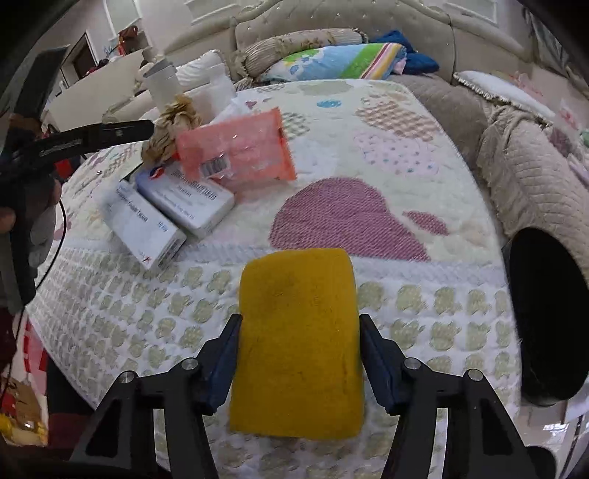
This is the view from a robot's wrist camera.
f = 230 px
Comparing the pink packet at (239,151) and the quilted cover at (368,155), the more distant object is the quilted cover.
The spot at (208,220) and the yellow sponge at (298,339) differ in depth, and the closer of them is the yellow sponge at (298,339).
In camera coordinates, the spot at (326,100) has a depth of 12.5 inches.
